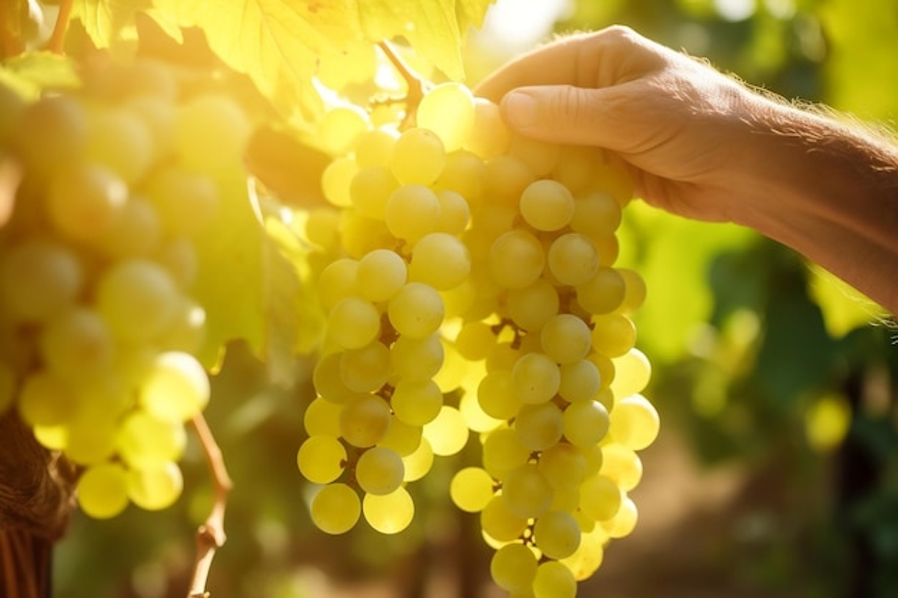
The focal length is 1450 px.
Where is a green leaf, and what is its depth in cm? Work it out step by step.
Location: (246, 284)
Endpoints: (224, 179), (274, 379)
Span in the image = √((274 - 224)² + (379 - 179)²) = 206 px
Physical span ≈ 6.0 cm
Distance = focal length · physical span / span in the image = 1450 · 6.0 / 206 = 42.2 cm
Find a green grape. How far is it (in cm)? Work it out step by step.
Location: (136, 299)
Endpoints: (129, 260), (145, 342)
Span in the image = √((145 - 129)² + (342 - 260)²) = 84 px
Physical span ≈ 2.1 cm
Distance = focal length · physical span / span in the image = 1450 · 2.1 / 84 = 36.2 cm
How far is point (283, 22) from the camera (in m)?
0.483
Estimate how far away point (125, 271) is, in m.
0.362
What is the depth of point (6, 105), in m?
0.363
